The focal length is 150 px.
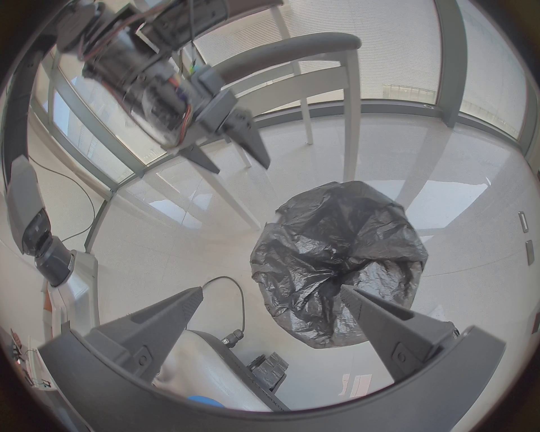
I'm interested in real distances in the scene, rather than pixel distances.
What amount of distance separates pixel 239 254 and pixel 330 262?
33.6 cm

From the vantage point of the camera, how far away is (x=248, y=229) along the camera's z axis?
538mm

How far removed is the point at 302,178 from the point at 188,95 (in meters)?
0.53

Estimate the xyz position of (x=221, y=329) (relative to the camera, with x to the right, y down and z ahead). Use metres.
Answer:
(-0.154, 0.362, 0.378)

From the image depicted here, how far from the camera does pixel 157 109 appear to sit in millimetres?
84

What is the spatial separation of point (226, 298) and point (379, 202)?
0.49m

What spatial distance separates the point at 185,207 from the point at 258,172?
0.46m

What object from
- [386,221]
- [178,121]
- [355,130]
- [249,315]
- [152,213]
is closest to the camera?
[178,121]

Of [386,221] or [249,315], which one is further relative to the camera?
[249,315]

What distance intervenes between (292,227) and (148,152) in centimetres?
197.9

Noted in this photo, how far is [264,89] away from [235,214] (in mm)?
478

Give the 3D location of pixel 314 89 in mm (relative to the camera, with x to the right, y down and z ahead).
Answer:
(72, -206, 185)

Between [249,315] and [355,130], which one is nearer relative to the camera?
[355,130]

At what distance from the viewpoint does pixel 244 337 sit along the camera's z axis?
348 millimetres

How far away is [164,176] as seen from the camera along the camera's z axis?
1115 mm

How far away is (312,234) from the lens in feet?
0.76

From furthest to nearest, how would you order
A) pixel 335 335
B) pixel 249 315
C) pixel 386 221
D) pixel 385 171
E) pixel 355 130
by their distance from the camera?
1. pixel 385 171
2. pixel 249 315
3. pixel 355 130
4. pixel 386 221
5. pixel 335 335

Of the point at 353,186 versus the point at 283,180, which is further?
the point at 283,180

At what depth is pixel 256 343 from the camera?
0.33m

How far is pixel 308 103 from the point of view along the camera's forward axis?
767mm

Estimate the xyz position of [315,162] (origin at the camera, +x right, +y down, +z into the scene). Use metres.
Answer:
(0.201, -0.233, 0.593)

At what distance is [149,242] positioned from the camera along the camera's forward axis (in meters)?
0.74

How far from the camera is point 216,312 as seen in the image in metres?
0.41
